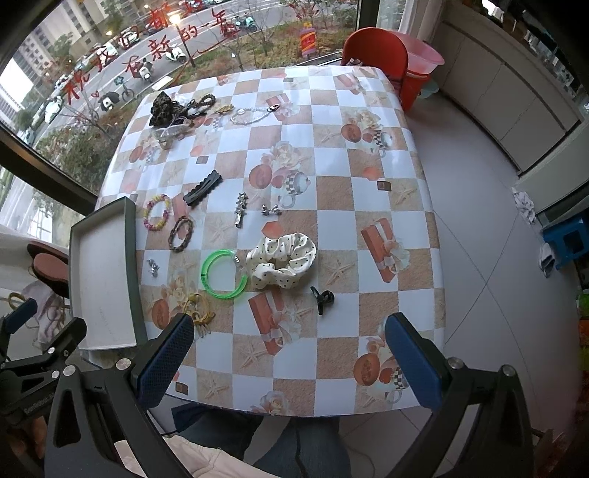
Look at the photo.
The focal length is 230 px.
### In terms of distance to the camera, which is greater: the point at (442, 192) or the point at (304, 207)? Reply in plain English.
Between the point at (442, 192) and the point at (304, 207), the more distant from the lens is the point at (442, 192).

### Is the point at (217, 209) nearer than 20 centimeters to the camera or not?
no

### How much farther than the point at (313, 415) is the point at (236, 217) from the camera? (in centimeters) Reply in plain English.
In this image, the point at (236, 217) is behind the point at (313, 415) by roughly 8.8 centimeters.

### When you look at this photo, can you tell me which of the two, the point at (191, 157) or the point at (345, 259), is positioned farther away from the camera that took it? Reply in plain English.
Of the point at (191, 157) and the point at (345, 259), the one farther from the camera is the point at (191, 157).

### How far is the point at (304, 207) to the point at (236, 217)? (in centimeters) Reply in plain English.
The point at (304, 207) and the point at (236, 217) sit about 11.4 centimeters from each other.

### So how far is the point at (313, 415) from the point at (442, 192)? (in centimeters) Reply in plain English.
Straight-line distance, the point at (313, 415) to the point at (442, 192): 116.6 centimeters.

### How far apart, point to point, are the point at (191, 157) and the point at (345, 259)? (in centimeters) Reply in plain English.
The 3D distance between the point at (191, 157) and the point at (345, 259) comes to 36.3 centimeters.

